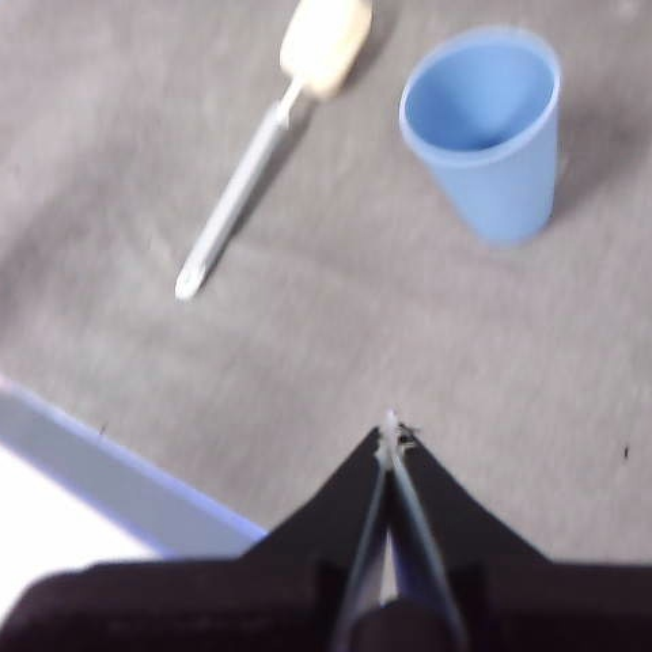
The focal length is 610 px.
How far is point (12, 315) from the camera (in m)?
0.52
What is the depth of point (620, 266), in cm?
37.0
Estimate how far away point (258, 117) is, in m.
0.52
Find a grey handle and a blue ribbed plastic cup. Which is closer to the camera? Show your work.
Grey handle: pixel (224, 216), depth ≈ 47.9 cm
Blue ribbed plastic cup: pixel (478, 112), depth ≈ 37.0 cm
Compare the depths: 37.0 < 47.9
Closer to the camera: blue ribbed plastic cup
